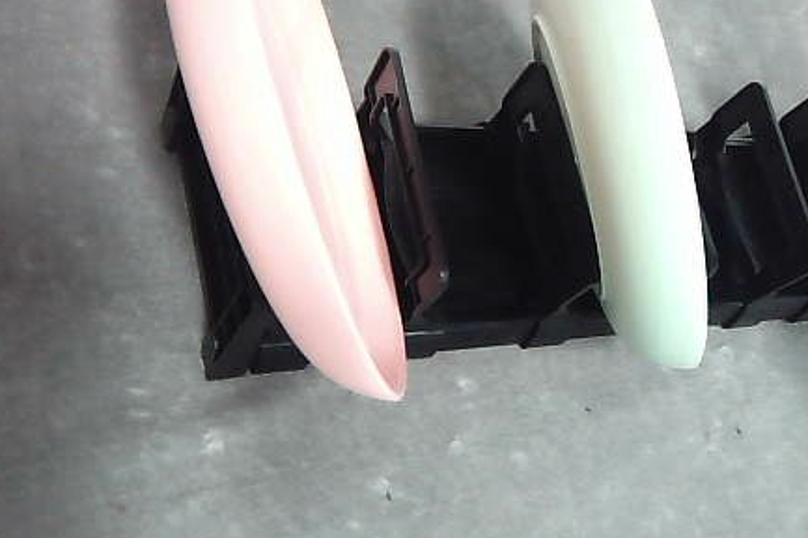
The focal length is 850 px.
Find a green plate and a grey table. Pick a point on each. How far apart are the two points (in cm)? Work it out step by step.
Green plate: pixel (620, 139), depth ≈ 28.8 cm
Grey table: pixel (443, 494), depth ≈ 38.3 cm
Difference across the image ≈ 14.6 cm
Depth difference = 38.3 - 28.8 = 9.5 cm
Distance = √(difference across the image² + depth difference²) = √(14.6² + 9.5²) = 17.4 cm
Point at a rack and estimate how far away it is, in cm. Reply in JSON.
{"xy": [480, 251], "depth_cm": 41.8}
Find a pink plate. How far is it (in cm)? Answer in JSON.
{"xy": [284, 157], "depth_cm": 21.5}
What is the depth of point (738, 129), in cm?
47.3
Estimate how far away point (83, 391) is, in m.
0.33
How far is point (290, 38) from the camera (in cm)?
30.7
